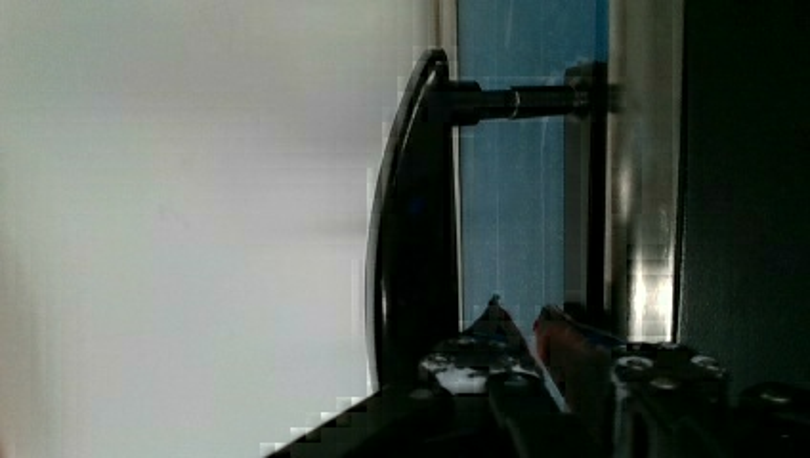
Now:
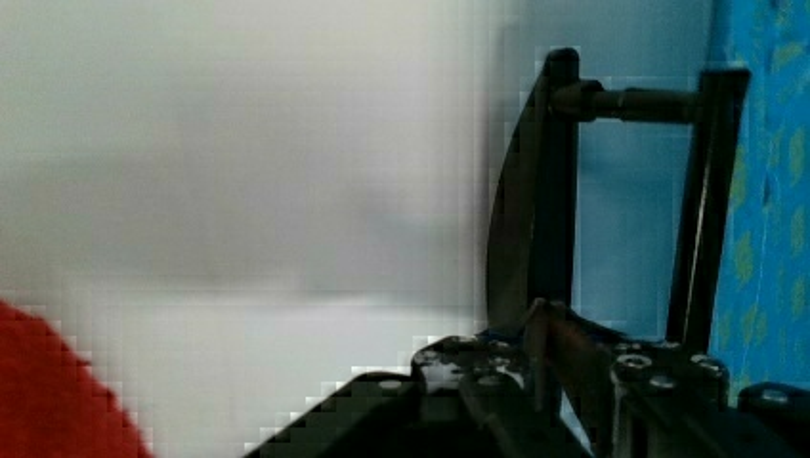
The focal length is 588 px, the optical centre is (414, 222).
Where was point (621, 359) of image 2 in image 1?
on the gripper
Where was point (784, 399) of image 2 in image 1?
on the gripper
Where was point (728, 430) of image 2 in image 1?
on the gripper
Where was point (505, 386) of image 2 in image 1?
on the gripper
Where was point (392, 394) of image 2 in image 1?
on the gripper
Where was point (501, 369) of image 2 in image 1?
on the gripper
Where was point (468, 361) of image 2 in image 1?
on the gripper
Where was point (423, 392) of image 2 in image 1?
on the gripper
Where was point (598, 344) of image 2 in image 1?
on the gripper
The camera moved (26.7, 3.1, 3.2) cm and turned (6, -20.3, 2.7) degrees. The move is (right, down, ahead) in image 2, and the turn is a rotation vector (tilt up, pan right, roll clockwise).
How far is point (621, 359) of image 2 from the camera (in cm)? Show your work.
Same point in image 1: it moves with the camera, so can't triangulate
Depth ~ 12.9 cm
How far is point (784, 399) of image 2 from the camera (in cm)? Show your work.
Same point in image 1: it moves with the camera, so can't triangulate
Depth ~ 10.5 cm
